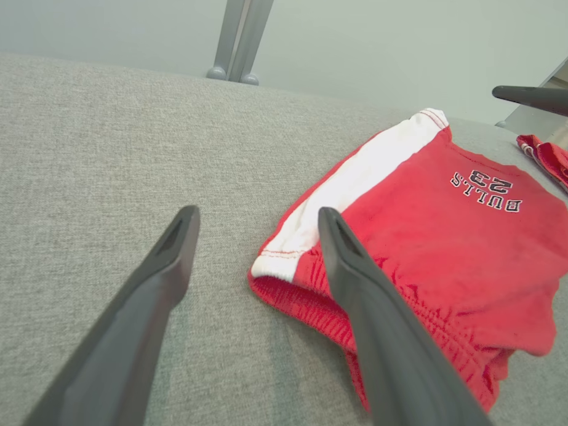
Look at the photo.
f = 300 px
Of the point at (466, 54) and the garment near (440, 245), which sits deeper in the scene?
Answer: The point at (466, 54)
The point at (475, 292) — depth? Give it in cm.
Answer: 16.4 cm
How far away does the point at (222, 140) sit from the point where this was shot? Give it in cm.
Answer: 22.4 cm
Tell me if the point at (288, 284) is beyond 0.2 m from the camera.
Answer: No
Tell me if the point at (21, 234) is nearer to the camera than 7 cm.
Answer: No
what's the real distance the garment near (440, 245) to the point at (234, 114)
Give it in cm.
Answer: 18.6 cm
